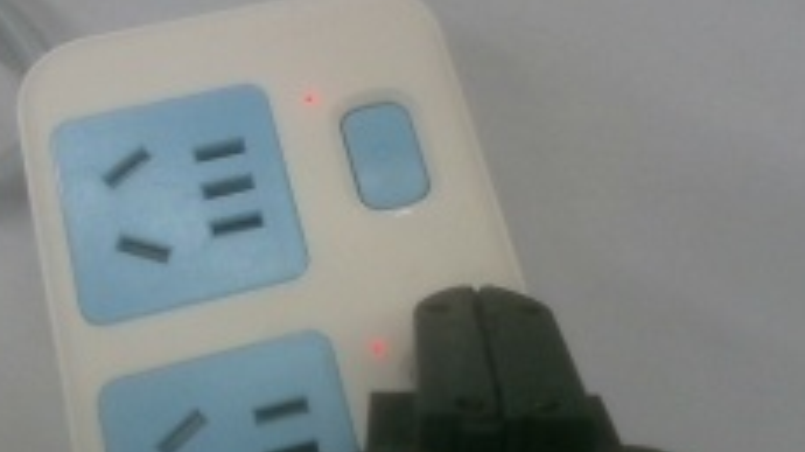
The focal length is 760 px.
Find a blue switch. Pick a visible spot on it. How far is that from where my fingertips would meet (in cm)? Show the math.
Where the fingertips would meet: at (467, 359), depth ≈ 11.2 cm
Blue switch: at (386, 155), depth ≈ 12.1 cm
Forward = object depth − fingertip depth = 12.1 − 11.2 = 0.9 cm
Right of the fingertips ≈ -1.2 cm
Down from the fingertips ≈ -3.2 cm
Distance = √(forward² + right² + down²) = √(0.9² + (-1.2)² + (-3.2)²) = 3.5 cm
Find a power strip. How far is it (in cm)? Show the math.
Position in the image: (264, 197)
Opposite edges: (55, 329), (510, 249)
Size in pixels = √((510 − 55)² + (329 − 249)²) = 462 px
Actual size ≈ 6.9 cm
Depth = focal length × actual size ÷ size in pixels = 760 × 6.9 ÷ 462 = 11.4 cm
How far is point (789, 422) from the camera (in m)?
0.146
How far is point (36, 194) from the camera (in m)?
0.116
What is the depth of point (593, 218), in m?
0.154
